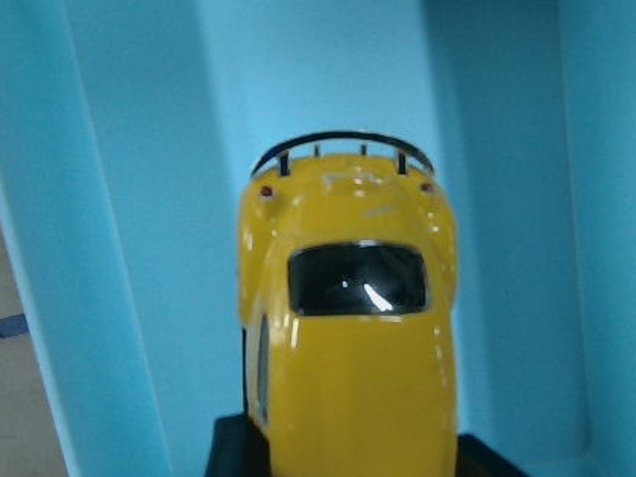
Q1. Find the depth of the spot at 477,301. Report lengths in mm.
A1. Roughly 353mm.

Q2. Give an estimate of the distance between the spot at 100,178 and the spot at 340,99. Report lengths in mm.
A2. Roughly 116mm.

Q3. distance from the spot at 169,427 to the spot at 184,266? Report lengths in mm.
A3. Roughly 86mm.

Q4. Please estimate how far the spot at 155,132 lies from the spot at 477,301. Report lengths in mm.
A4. Roughly 176mm.

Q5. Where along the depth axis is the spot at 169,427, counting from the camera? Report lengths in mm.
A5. Roughly 358mm.

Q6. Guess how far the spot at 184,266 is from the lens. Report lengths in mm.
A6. Roughly 335mm.

